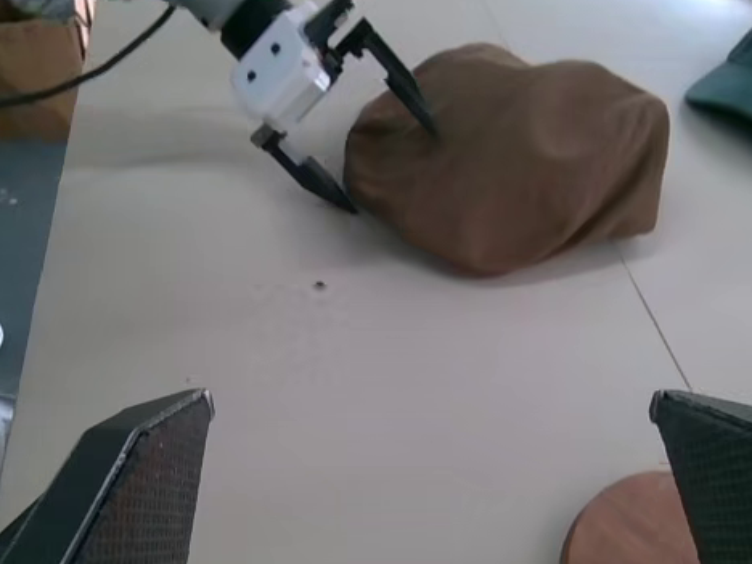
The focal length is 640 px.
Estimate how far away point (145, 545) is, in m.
0.074
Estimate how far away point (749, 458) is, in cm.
7.8
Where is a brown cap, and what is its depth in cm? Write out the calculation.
Position in the image: (545, 164)
Edge pixels: (348, 135), (660, 191)
Span in pixels = √((660 - 348)² + (191 - 135)²) = 317 px
Actual span ≈ 22.3 cm
Depth = focal length · actual span / span in pixels = 640 · 22.3 / 317 = 45.0 cm
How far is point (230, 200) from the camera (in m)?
0.443
